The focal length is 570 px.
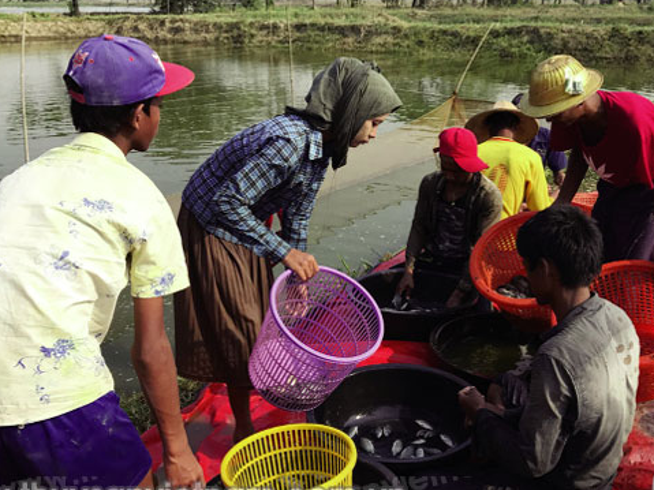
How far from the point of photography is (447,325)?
3105mm

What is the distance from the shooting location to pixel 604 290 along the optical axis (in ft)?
8.99

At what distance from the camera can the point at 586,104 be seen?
2431mm

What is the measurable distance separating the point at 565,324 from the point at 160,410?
46.1 inches

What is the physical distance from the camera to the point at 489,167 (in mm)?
3453

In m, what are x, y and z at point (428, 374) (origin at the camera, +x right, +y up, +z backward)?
(0.47, -0.60, -2.60)

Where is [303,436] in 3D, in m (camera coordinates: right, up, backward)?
(-0.07, -0.63, -1.88)

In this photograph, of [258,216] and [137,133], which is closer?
[137,133]

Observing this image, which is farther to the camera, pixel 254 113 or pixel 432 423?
pixel 254 113

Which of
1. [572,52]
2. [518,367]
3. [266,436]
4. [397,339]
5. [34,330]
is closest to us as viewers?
[34,330]

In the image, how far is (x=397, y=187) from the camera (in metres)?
7.11

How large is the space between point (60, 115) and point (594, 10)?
3380cm

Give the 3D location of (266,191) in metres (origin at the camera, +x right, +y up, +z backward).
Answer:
(-0.23, 0.21, -2.21)

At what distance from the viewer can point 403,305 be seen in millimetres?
3357

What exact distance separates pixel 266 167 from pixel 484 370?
171 centimetres

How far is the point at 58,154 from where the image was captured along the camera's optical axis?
4.35 feet

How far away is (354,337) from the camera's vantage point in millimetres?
2292

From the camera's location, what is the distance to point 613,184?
280 centimetres

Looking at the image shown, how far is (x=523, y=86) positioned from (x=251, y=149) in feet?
52.6

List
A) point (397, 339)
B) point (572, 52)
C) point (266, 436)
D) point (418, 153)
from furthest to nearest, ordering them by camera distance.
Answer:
point (572, 52)
point (418, 153)
point (397, 339)
point (266, 436)

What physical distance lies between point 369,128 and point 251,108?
1215 cm

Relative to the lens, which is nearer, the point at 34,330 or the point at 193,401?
the point at 34,330

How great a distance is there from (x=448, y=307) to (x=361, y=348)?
1112 millimetres
